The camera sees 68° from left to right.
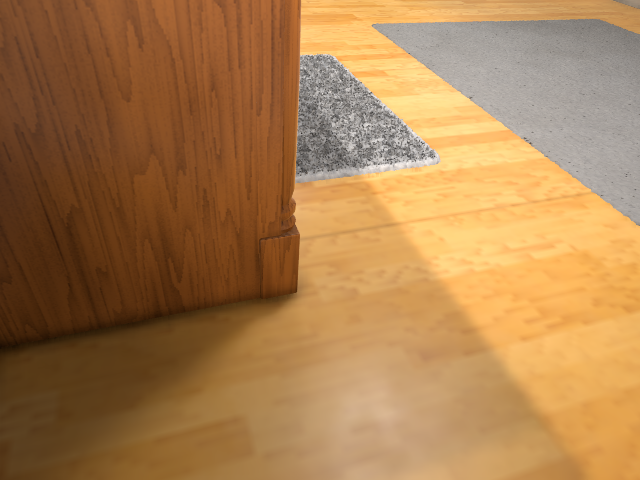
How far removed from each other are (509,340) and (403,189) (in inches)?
20.31

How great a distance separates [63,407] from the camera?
2.370 feet

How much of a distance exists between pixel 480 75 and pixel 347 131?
844 mm

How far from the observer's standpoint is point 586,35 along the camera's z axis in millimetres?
2581

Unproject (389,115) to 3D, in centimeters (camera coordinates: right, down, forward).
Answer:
(23.3, -41.7, 159.1)

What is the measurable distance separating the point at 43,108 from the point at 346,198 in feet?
2.459

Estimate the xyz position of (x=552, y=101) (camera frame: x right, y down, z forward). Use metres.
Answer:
(0.881, -0.525, 1.799)

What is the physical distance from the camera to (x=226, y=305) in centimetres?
90.4

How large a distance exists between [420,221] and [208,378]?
2.075 feet

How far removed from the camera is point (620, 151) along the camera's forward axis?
1509 mm

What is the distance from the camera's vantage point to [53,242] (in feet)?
2.321

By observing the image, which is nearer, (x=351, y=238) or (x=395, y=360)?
(x=395, y=360)

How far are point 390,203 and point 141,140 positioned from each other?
700 millimetres

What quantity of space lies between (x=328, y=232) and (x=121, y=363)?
51.8 cm

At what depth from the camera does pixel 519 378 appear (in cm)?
81.7

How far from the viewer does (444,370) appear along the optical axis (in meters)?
0.820

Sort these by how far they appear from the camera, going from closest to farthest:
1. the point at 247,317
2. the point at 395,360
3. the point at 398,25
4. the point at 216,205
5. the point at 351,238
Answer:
the point at 216,205
the point at 395,360
the point at 247,317
the point at 351,238
the point at 398,25

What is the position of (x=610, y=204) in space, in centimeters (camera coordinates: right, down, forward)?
(77.9, -9.5, 127.3)

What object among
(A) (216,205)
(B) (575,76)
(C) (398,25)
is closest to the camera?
(A) (216,205)

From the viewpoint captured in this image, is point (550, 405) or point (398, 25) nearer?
point (550, 405)

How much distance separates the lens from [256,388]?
76.9 cm

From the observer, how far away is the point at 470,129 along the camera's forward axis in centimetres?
158.0

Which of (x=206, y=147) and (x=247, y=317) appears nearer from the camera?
(x=206, y=147)
